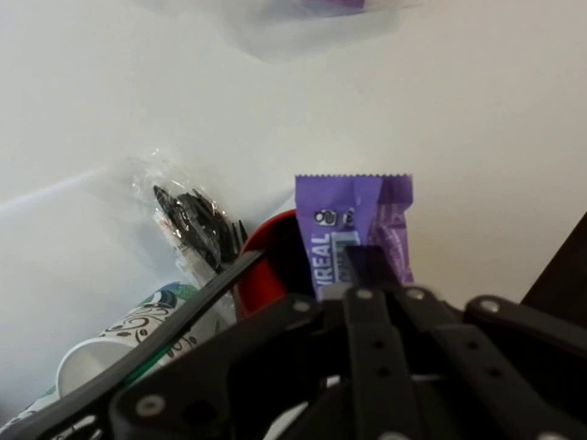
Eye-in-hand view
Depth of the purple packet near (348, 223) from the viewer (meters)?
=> It's 0.169 m away.
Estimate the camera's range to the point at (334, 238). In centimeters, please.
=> It's 17.0 cm away.
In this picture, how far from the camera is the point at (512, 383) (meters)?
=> Close to 0.084 m.
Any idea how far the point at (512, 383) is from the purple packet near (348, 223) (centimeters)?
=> I'd say 9.2 cm.
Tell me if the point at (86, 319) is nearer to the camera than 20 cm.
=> No.
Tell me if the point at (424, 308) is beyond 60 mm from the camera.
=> Yes.
